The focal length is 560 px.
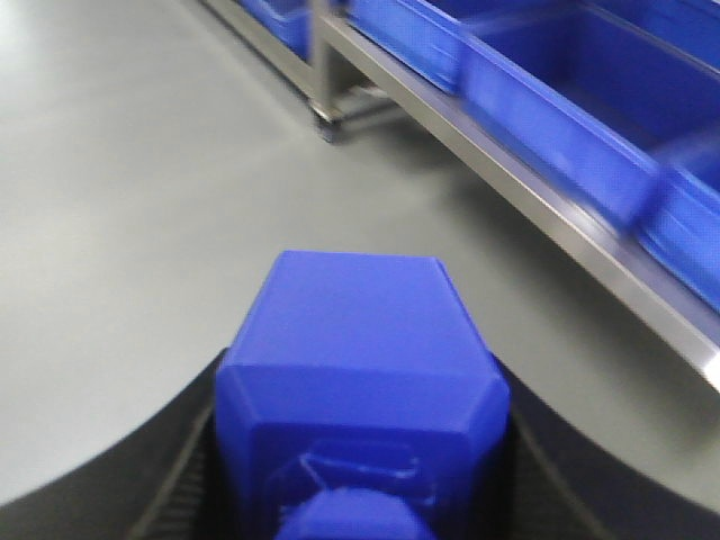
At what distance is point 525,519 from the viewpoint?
0.08m

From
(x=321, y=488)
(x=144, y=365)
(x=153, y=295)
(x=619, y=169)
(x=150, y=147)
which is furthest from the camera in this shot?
(x=150, y=147)

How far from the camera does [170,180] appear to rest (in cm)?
156.0

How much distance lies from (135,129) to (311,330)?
1775 mm

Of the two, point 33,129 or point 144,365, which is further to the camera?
point 33,129

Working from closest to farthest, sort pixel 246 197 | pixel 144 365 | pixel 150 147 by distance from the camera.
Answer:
pixel 144 365 < pixel 246 197 < pixel 150 147

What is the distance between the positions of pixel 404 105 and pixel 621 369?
756 millimetres

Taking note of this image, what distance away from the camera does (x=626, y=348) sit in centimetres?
126.6

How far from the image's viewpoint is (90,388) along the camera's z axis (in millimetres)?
1132

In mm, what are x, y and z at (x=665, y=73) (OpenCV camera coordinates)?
(593, -343, 1092)

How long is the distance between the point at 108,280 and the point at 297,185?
551 millimetres

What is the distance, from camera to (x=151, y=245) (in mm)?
1395

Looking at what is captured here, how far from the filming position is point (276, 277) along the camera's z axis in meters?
0.14

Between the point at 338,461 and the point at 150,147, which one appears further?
the point at 150,147

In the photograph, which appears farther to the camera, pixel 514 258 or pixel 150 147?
pixel 150 147

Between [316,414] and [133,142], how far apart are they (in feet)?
5.75

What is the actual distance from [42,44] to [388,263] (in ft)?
7.58

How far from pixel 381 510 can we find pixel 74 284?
1.40 meters

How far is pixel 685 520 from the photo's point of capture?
70 mm

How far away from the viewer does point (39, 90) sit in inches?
71.80

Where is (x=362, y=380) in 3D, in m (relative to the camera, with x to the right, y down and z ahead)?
(0.000, 0.021, 0.090)

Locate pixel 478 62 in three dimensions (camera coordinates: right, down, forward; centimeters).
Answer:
(23.3, -36.8, 109.7)

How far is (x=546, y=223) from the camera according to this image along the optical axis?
3.290 ft
